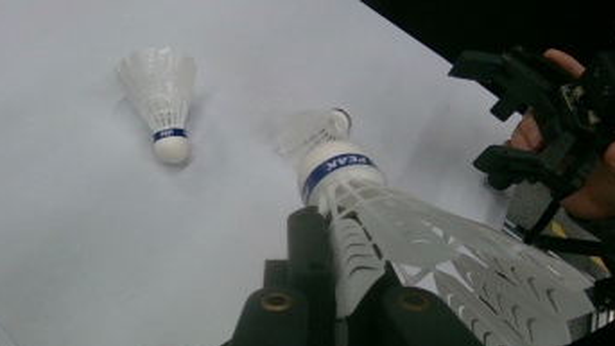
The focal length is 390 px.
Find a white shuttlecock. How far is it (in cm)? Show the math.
Pixel: (156, 70)
Edges: (155, 49), (155, 153)
Apparent size = 153 - 49 = 104 px
True size ≈ 7.6 cm
Distance from the camera = focal length * true size / apparent size = 390 * 7.6 / 104 = 28.5 cm
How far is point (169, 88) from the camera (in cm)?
29.2
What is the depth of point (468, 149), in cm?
42.8
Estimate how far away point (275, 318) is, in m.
0.068
